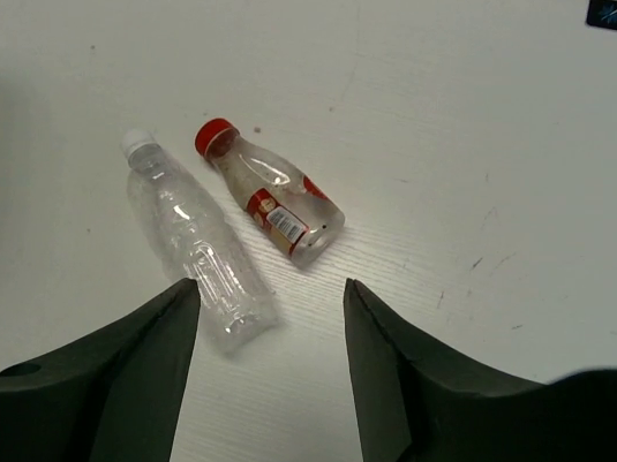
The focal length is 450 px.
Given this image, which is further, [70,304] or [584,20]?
[584,20]

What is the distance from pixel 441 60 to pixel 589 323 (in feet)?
0.88

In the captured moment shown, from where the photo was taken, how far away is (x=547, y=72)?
0.43 meters

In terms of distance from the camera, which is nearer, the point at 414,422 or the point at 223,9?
the point at 414,422

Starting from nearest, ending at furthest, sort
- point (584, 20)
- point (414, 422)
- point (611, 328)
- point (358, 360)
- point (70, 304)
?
point (414, 422), point (358, 360), point (611, 328), point (70, 304), point (584, 20)

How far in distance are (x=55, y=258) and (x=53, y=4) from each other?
0.29 meters

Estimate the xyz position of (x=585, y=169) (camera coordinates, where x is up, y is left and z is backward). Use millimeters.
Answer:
(54, -244, -406)

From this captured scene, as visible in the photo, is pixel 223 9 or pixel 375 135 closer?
pixel 375 135

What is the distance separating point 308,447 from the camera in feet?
1.20

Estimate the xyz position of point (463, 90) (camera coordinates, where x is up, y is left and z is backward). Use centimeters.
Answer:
(13.2, -14.5, -43.1)

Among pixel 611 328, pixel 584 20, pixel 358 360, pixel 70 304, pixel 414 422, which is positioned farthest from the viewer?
pixel 584 20

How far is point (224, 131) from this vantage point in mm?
396

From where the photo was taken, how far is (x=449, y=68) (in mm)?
437

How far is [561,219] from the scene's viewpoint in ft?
1.30

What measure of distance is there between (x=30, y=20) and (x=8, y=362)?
36.4 cm

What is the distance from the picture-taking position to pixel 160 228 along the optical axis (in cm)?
39.0

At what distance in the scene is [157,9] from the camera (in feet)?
1.56

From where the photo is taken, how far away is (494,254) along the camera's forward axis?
0.39 metres

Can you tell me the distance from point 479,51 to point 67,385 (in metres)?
0.47

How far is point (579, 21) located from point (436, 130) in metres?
0.18

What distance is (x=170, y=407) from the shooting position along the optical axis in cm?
11.4

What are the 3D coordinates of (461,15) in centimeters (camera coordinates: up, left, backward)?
(21.1, -15.0, -44.9)

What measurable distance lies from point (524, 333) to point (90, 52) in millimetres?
500
